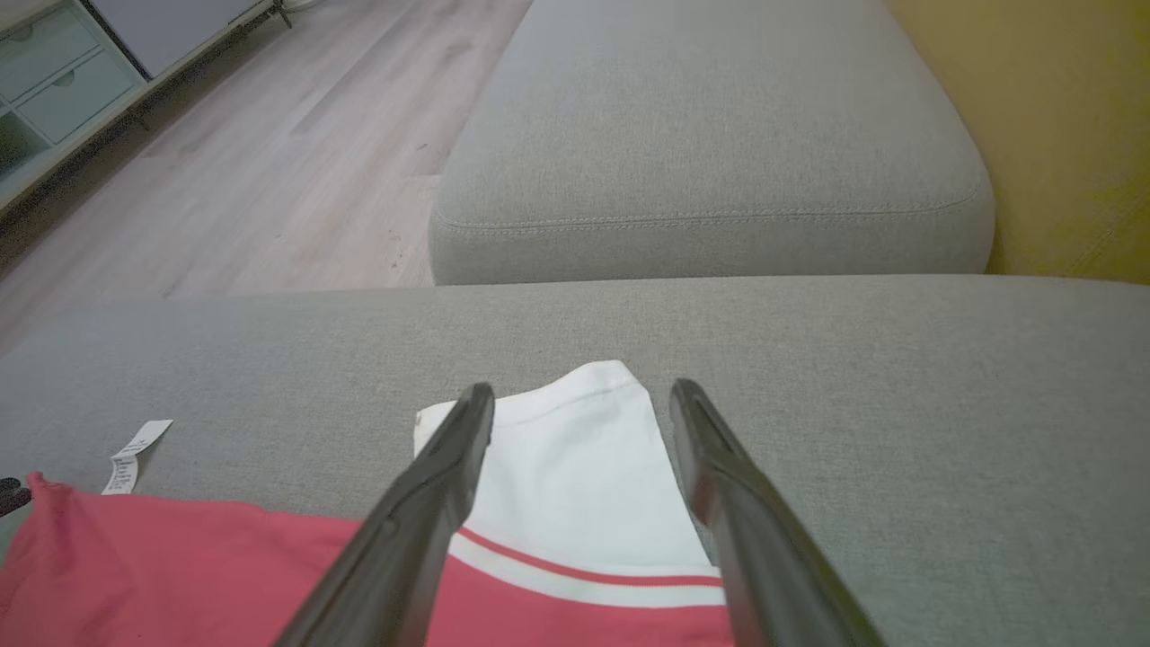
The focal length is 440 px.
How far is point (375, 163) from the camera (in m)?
1.232
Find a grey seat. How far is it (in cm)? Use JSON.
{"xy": [716, 137], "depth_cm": 41.0}
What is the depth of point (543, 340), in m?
0.288
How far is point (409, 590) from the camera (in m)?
0.063
